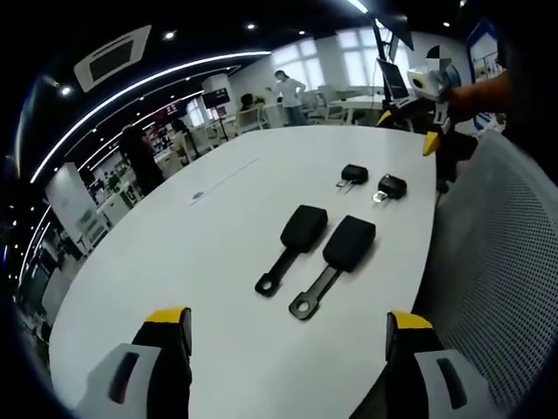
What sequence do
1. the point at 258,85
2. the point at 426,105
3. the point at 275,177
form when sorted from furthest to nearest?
the point at 258,85 > the point at 275,177 > the point at 426,105

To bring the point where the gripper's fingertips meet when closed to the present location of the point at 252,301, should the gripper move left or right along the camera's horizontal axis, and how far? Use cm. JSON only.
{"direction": "left", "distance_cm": 5.2}

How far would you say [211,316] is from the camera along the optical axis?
226mm

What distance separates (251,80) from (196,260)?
20.565 feet

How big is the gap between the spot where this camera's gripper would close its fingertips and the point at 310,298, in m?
0.103

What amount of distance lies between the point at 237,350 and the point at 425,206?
37.7 centimetres

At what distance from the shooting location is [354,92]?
333.9 centimetres

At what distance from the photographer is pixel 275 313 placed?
0.214 metres

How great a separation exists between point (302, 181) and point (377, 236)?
0.746 ft

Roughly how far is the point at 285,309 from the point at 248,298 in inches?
2.21

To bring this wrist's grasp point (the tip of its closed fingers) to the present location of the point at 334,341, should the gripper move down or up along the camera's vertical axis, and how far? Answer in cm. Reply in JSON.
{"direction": "down", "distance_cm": 7.3}

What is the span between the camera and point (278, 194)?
0.411m

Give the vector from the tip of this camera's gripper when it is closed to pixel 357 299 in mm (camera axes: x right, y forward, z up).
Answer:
(79, 85, -35)

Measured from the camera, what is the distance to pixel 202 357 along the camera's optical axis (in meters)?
0.180

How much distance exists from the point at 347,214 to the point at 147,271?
1.443 feet

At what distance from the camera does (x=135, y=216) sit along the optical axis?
0.594m

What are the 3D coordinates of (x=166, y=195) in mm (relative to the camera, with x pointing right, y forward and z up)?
(-486, 631, 109)

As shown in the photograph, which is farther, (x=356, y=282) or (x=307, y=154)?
(x=307, y=154)

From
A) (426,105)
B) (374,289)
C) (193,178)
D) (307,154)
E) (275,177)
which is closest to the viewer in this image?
(374,289)

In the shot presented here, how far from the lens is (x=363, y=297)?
0.201 metres

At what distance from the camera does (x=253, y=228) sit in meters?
0.346

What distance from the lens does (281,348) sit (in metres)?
0.179

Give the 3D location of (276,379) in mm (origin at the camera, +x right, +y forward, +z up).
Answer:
(-12, 151, -171)

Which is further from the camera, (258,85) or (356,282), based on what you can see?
(258,85)

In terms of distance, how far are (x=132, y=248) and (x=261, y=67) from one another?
592.8cm

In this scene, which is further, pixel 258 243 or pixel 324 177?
pixel 324 177

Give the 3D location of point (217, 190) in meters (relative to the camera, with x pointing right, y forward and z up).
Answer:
(-0.205, 0.511, 0.092)
